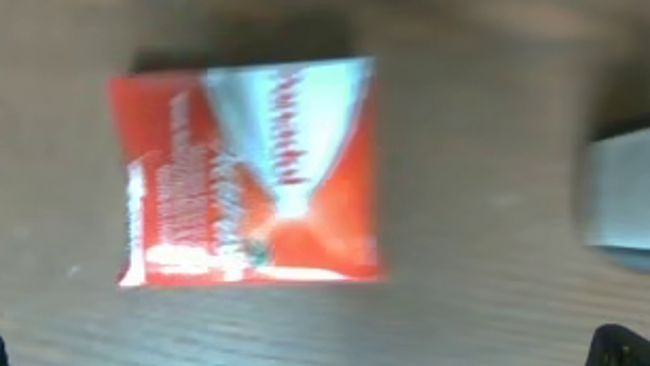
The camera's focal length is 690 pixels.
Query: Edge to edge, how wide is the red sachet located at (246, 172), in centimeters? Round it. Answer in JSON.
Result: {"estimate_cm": 8}
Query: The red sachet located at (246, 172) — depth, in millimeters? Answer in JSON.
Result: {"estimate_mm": 215}
